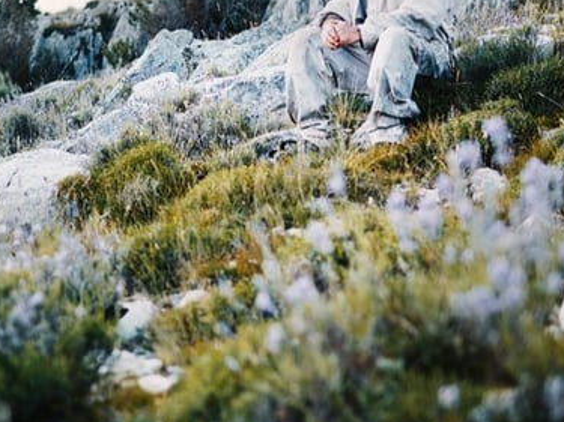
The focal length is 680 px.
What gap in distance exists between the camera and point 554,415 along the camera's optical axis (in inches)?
84.0

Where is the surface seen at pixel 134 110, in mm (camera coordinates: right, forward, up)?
(-1814, 8162, 1249)

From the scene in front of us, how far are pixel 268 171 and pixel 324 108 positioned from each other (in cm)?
158

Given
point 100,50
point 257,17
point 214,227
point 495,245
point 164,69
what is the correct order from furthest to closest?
point 100,50 → point 257,17 → point 164,69 → point 214,227 → point 495,245

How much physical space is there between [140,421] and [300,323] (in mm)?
713

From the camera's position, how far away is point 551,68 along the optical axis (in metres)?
7.16

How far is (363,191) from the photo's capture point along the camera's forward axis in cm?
522

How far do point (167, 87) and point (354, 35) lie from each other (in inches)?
157

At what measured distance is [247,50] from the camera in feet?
46.3

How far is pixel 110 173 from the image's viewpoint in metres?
6.00

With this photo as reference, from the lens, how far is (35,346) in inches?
101

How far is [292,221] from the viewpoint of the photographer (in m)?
4.80

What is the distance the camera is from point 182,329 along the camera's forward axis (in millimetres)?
3330

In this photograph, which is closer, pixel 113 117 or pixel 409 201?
pixel 409 201

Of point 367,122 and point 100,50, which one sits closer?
point 367,122

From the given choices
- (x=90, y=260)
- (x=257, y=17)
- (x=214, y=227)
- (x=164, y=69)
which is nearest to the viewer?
(x=90, y=260)

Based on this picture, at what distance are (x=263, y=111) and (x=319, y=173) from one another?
98.1 inches

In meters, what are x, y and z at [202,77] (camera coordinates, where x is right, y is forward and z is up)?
(-1.36, 11.41, 2.28)

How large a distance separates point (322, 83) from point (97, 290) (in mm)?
4030

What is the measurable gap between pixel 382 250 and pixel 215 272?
106cm

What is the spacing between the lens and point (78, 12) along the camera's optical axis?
3131 centimetres

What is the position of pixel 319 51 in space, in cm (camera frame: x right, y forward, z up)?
(34, 698, 160)

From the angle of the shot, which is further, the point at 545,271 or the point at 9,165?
the point at 9,165
